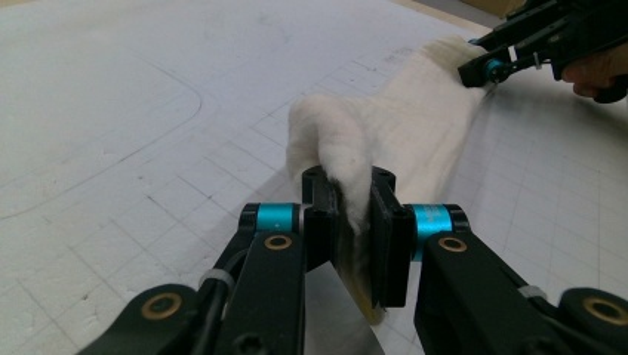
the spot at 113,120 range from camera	20 cm
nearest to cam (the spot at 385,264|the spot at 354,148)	the spot at 385,264
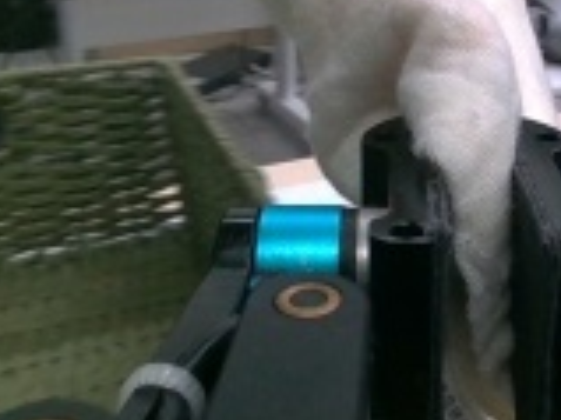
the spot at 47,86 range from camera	43 cm
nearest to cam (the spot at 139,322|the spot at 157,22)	the spot at 139,322
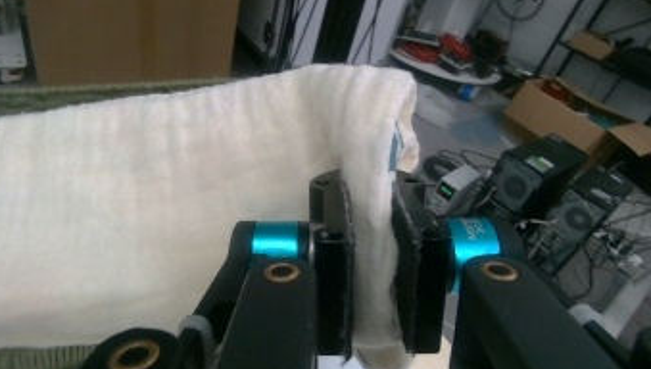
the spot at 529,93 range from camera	233 cm
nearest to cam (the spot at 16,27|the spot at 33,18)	the spot at 33,18
